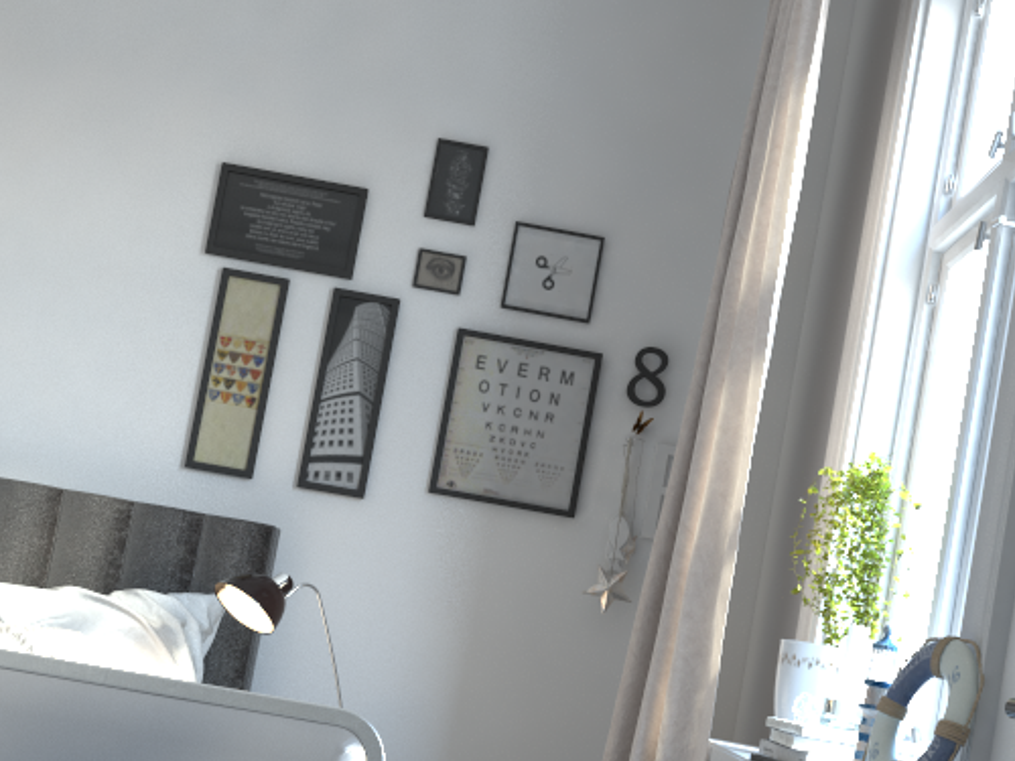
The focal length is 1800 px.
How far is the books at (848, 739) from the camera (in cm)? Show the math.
Opposite edges: (767, 727), (917, 729)
Actual size ≈ 23.2 cm
Apparent size = sqrt((917 - 767)^2 + (729 - 727)^2) = 150 px
Distance = focal length * actual size / apparent size = 1800 * 23.2 / 150 = 278.4 cm
